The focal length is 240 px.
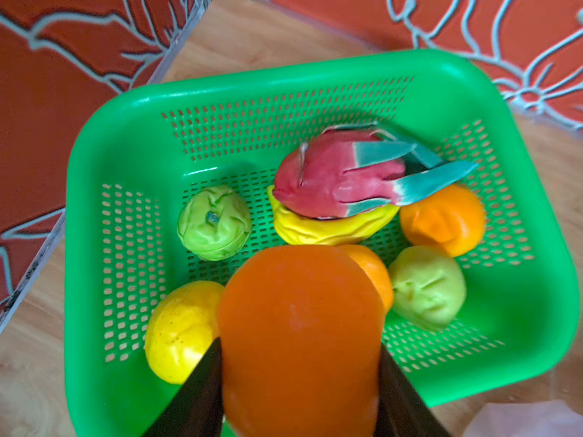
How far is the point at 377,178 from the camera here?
214 millimetres

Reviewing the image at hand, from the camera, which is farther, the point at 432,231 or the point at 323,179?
the point at 432,231

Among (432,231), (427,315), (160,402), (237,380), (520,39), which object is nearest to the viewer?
(237,380)

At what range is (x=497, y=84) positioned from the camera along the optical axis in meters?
0.34

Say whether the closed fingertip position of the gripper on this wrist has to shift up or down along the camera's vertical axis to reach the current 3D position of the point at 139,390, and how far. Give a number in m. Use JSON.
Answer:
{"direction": "down", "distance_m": 0.072}

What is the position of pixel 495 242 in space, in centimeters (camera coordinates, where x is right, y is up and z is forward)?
(19.7, -2.1, 23.3)

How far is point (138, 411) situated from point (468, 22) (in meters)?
0.50

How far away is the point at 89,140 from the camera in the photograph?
195 mm

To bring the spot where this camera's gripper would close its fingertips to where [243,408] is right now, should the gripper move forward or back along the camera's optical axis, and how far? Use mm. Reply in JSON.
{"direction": "back", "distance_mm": 19}

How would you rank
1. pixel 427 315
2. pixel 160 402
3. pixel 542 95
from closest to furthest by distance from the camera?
pixel 160 402
pixel 427 315
pixel 542 95

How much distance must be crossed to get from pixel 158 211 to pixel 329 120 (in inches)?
8.06

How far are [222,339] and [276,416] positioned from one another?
1.08 inches

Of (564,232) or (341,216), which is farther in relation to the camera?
(564,232)

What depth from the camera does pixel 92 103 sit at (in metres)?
0.30

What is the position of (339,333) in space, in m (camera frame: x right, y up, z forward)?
(0.015, -0.034, 0.079)

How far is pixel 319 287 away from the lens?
85 mm

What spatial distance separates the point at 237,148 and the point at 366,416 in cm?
24.9

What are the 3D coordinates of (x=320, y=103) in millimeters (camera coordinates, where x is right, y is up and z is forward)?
(30, 108, 242)

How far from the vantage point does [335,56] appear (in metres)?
0.34

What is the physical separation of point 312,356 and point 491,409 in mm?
302

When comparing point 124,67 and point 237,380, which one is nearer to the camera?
point 237,380

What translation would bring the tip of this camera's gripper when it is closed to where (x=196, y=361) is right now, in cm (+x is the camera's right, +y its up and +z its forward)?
(-7.1, -5.1, 9.0)

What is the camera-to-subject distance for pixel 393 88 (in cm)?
24.4

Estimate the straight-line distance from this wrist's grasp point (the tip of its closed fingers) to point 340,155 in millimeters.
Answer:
157

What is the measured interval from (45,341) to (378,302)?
0.34 m

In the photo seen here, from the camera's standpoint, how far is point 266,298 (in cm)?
8.3

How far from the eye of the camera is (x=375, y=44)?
0.36 meters
